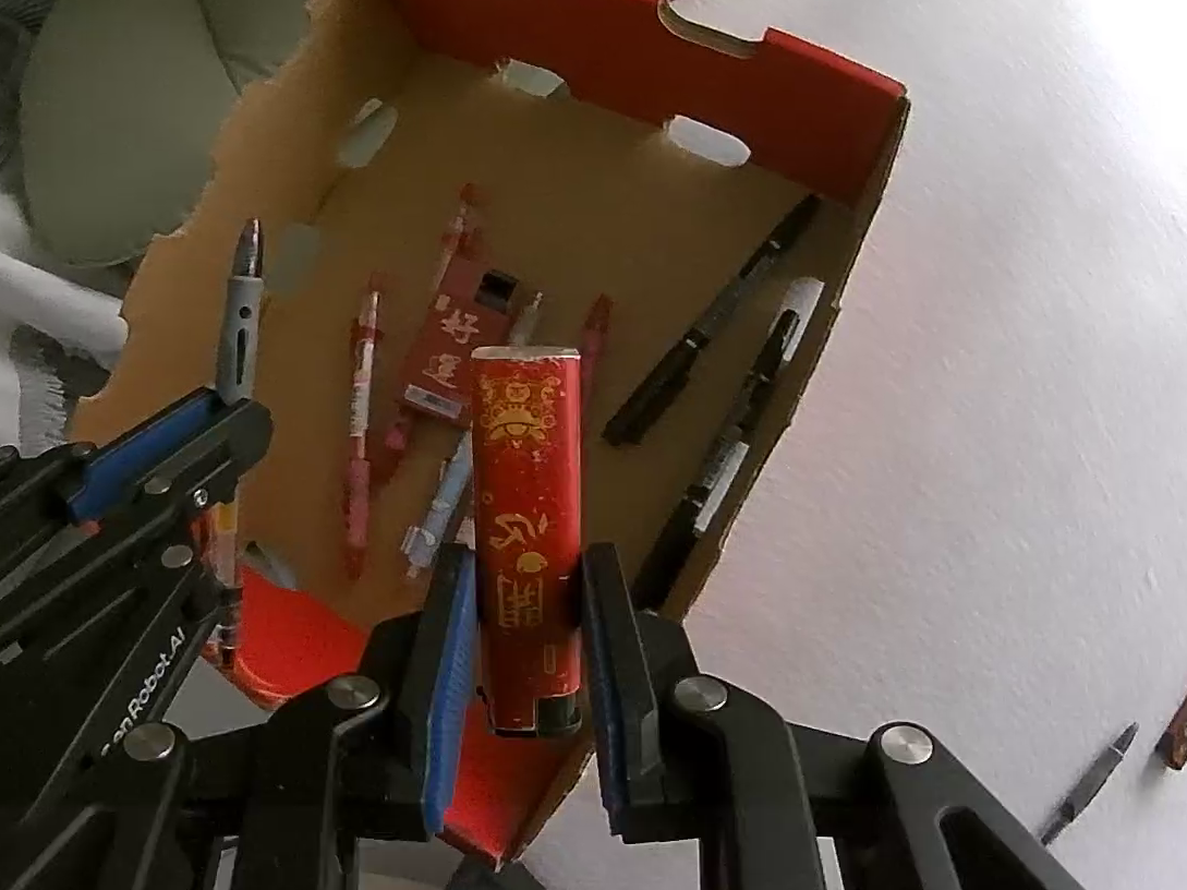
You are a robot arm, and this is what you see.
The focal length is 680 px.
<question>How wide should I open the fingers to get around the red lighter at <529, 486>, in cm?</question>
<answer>~1.8 cm</answer>
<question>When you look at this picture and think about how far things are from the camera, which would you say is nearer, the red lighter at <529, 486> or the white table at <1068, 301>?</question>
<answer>the red lighter</answer>
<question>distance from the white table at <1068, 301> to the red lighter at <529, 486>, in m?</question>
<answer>~0.278 m</answer>
